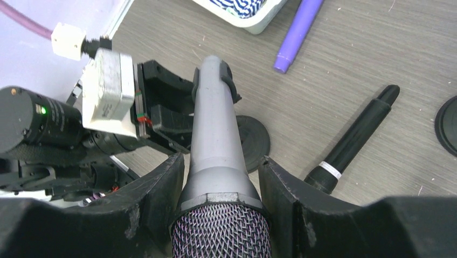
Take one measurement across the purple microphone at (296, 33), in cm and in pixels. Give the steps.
Real span ≈ 3.1 cm
Edge pixels: (288, 30), (304, 37)
Span in pixels = sqrt((304 - 288)^2 + (37 - 30)^2) = 17 px
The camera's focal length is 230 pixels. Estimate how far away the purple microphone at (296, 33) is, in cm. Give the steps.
Depth = focal length * real span / span in pixels = 230 * 3.1 / 17 = 41.9 cm
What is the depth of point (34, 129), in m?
0.191
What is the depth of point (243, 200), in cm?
9.4
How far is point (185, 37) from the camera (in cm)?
52.2
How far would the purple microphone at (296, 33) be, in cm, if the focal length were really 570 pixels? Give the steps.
Depth = focal length * real span / span in pixels = 570 * 3.1 / 17 = 103.9 cm
